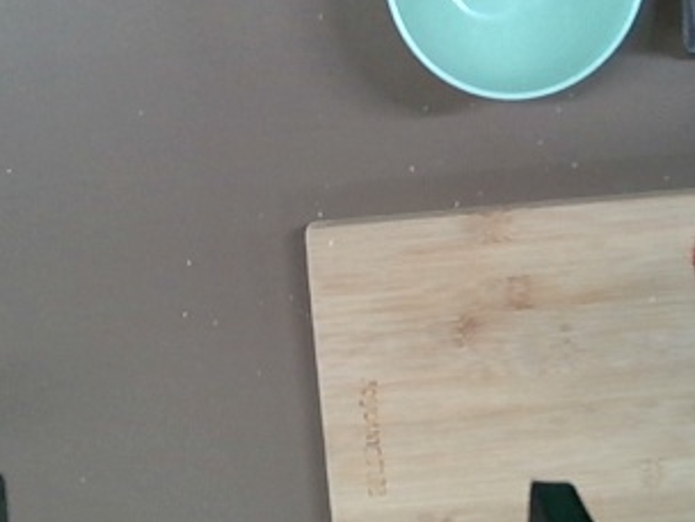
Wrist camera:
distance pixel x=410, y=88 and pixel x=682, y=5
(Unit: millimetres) The direct distance between pixel x=410, y=88 and pixel x=682, y=5 works out to 147 mm.
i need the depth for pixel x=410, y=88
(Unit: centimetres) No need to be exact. Pixel x=410, y=88 has a depth from the camera of 46 cm.
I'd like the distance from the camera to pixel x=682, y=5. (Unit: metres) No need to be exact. The distance between the lens and pixel x=682, y=5 is 0.45 m.
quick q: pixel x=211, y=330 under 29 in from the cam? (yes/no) yes
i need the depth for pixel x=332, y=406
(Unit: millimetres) The depth of pixel x=332, y=406 is 487 mm.
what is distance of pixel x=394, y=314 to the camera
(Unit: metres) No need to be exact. From the viewpoint of this photo, pixel x=394, y=314 is 0.47 m away.
